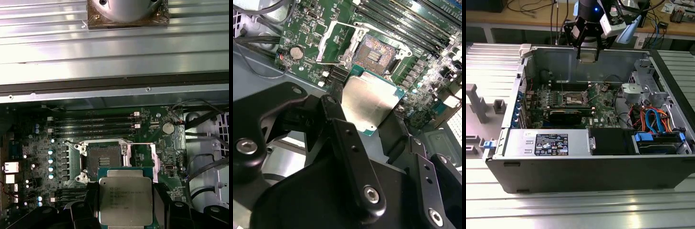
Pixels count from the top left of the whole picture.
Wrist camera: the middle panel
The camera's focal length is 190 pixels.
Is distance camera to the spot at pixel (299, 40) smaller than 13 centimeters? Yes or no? no
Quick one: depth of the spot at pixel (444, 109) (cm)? 33.8 centimeters
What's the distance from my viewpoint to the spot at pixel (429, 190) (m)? 0.078 meters
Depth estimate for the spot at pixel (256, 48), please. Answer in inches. 12.5 inches
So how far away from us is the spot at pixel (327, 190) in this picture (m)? 0.067 meters
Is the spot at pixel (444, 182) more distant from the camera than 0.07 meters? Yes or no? yes
